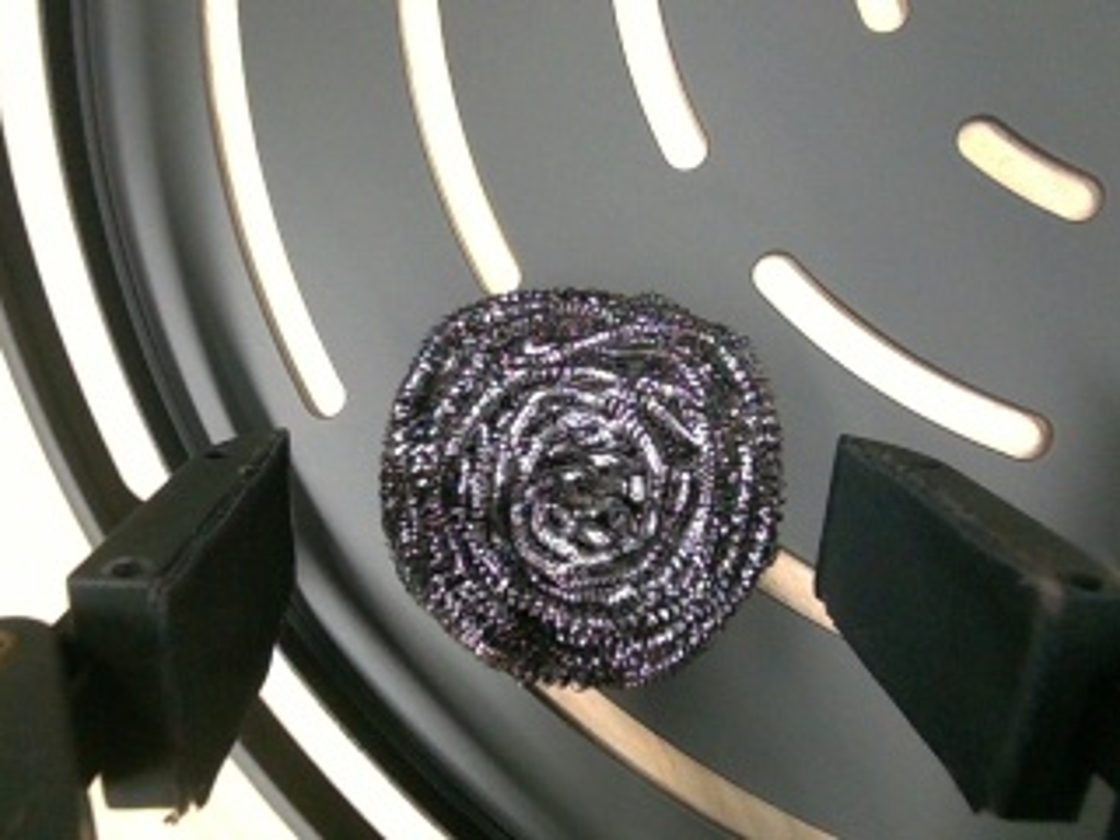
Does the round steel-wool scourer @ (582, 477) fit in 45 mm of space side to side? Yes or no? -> No
